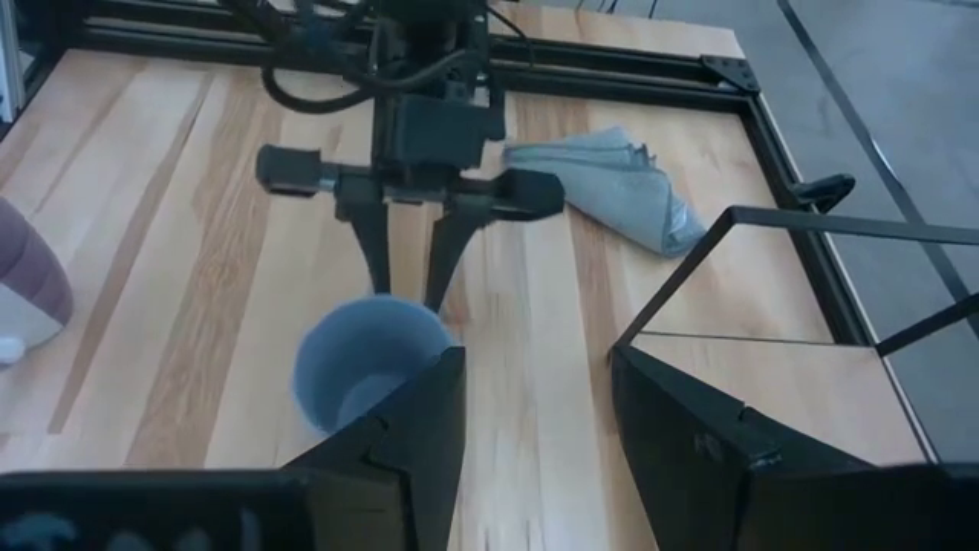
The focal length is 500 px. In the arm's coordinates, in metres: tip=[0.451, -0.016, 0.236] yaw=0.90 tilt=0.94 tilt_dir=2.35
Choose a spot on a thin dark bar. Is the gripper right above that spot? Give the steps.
Thin dark bar: at (884, 345)
Where the gripper would land: (446, 517)
Gap right in the image ≈ 0.318 m
Gap up in the image ≈ 0.114 m
Image right, in the arm's axes = (cos(yaw), sin(yaw)) = (cos(0.90), sin(0.90)) = (0.622, 0.783)
Image up, in the arm's axes = (-sin(yaw), cos(yaw)) = (-0.783, 0.622)
Move = gap right × image right + gap up × image up = 0.318 × (0.622, 0.783) + 0.114 × (-0.783, 0.622) = (0.109, 0.320) m
Target = tip + move = (0.451, -0.016) + (0.109, 0.320) = (0.560, 0.304) m
Length of the move = √(0.109² + 0.320²) = 0.338 m
Lined up (within 0.02 m)? 0.338 ≥ 0.02, so no
